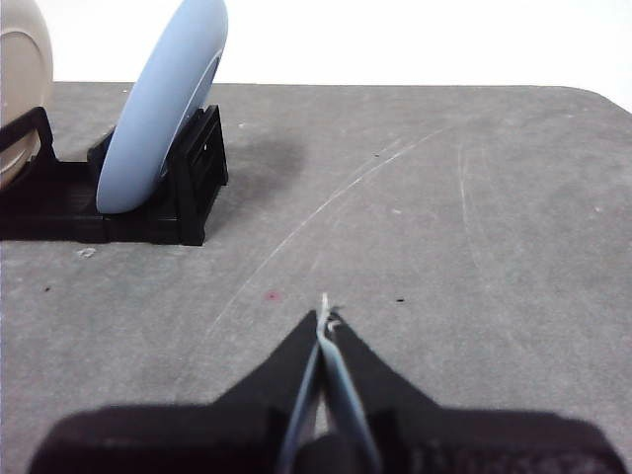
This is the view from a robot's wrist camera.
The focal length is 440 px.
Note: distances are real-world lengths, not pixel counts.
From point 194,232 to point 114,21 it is 51.8 cm.
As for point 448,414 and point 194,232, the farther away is point 194,232.
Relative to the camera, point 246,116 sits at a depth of 60.9 cm.
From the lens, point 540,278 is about 32.9 cm away.
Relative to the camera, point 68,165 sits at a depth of 43.8 cm.
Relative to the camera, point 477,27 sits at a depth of 69.1 cm.
